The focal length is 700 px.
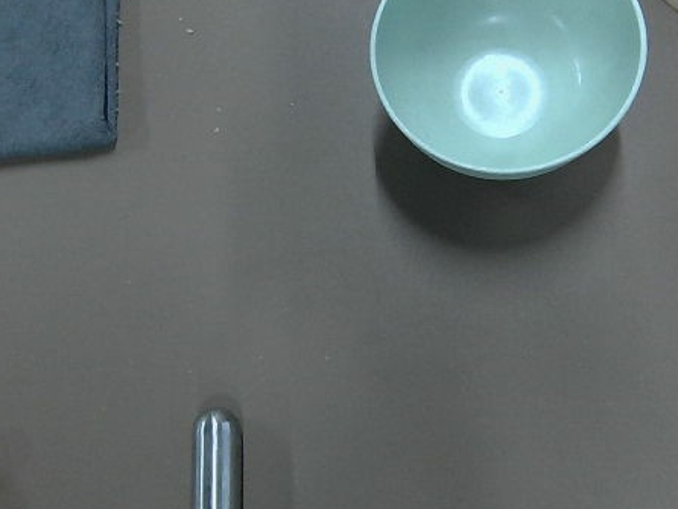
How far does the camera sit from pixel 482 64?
391 millimetres

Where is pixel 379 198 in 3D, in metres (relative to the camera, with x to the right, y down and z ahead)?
(0.023, -0.031, 0.392)

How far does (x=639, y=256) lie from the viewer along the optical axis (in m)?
0.36

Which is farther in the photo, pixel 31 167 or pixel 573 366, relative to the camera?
pixel 31 167

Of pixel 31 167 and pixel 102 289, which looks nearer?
pixel 102 289

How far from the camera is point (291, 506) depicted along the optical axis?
14.30 inches

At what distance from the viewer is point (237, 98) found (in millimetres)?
422

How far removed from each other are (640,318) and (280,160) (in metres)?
0.22

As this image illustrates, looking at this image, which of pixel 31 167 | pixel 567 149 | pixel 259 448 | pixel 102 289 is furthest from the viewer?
pixel 31 167

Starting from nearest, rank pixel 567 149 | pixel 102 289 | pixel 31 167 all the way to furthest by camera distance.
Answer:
1. pixel 567 149
2. pixel 102 289
3. pixel 31 167

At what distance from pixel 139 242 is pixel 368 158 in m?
0.14

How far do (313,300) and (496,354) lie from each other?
103mm

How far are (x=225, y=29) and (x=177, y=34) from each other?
30 millimetres

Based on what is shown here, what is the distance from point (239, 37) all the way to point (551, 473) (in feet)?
1.00

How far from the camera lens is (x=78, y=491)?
1.264ft

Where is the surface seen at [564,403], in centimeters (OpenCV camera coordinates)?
(11.5, 7.6, 35.0)

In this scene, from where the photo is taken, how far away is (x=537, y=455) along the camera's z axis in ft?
1.14

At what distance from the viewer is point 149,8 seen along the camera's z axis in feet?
1.46

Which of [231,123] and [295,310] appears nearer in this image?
[295,310]

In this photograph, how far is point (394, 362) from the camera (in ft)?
1.21

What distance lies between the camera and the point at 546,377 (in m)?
0.35

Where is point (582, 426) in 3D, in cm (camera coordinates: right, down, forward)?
(12.3, 8.7, 34.5)

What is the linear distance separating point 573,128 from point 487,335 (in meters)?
0.12
